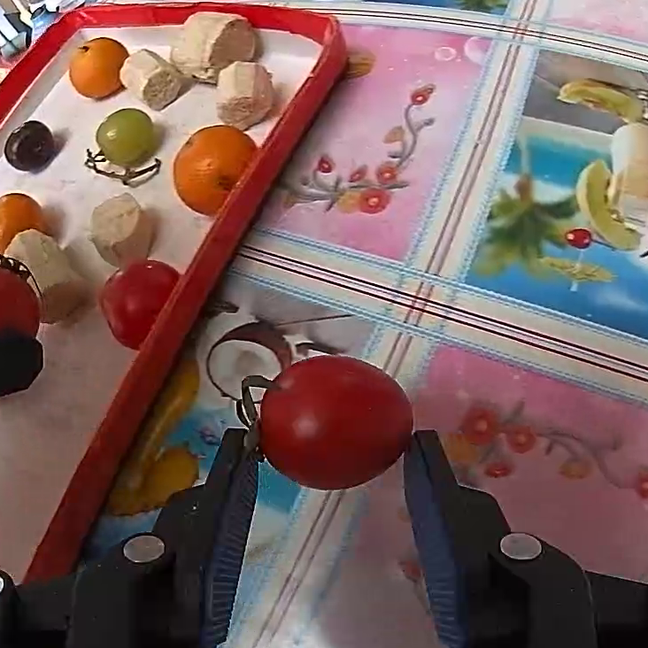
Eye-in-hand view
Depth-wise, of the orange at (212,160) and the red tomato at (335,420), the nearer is the red tomato.
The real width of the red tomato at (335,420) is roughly 3.2 centimetres.
